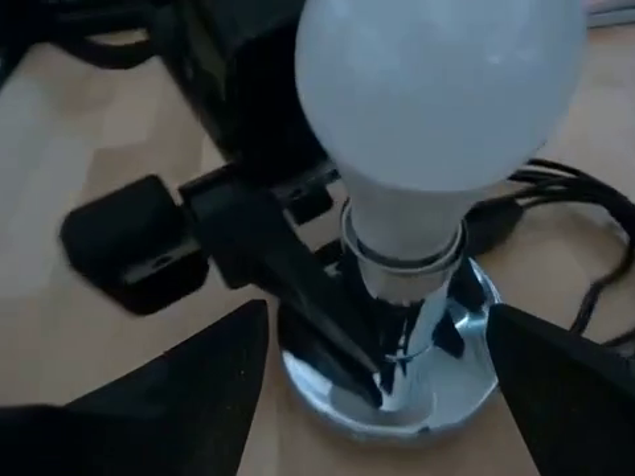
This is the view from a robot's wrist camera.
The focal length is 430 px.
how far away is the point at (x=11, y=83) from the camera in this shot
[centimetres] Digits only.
44.4

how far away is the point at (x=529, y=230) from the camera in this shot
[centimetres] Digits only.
25.1

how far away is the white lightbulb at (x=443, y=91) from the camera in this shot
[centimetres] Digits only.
6.7

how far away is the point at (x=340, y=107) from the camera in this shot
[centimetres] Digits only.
7.4

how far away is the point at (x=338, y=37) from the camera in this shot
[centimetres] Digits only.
7.0

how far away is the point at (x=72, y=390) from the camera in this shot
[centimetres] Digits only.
21.8

